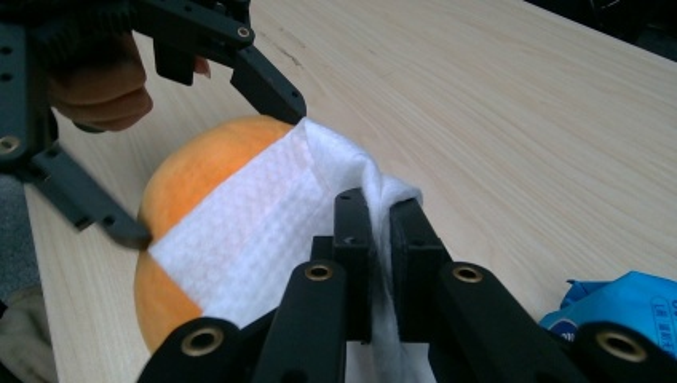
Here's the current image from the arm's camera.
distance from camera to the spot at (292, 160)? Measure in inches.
4.7 inches
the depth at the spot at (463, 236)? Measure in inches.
9.4 inches
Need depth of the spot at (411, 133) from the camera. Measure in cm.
30.4 centimeters
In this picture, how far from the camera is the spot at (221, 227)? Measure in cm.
10.5 centimeters
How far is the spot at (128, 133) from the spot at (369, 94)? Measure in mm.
224 millimeters
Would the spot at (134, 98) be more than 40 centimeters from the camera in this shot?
no
